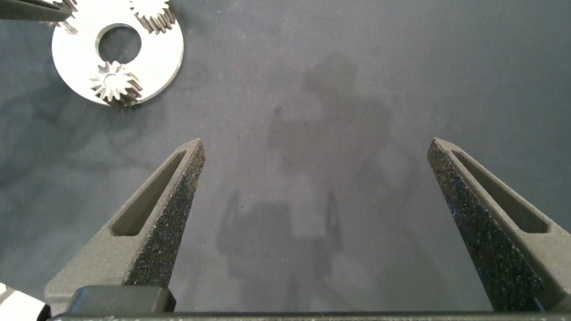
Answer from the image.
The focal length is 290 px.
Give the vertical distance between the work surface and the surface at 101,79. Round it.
roughly 2cm
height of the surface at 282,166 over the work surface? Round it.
roughly 0cm
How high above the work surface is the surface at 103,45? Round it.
roughly 0cm
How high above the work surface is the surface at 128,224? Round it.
roughly 24cm
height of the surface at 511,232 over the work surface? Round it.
roughly 25cm
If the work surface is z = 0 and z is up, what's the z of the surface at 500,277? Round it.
roughly 24cm
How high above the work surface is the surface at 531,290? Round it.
roughly 25cm
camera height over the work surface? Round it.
roughly 32cm
